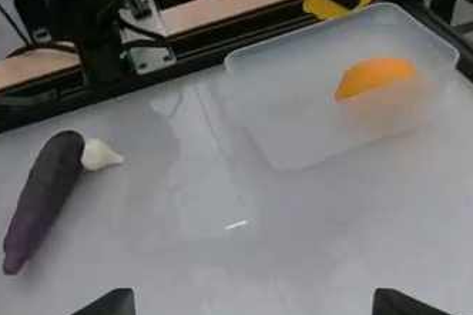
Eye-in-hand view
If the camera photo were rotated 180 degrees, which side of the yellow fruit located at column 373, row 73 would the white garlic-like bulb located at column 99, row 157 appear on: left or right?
right
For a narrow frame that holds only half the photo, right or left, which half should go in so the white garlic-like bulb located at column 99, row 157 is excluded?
right
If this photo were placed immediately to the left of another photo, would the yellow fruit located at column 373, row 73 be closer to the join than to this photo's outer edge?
yes
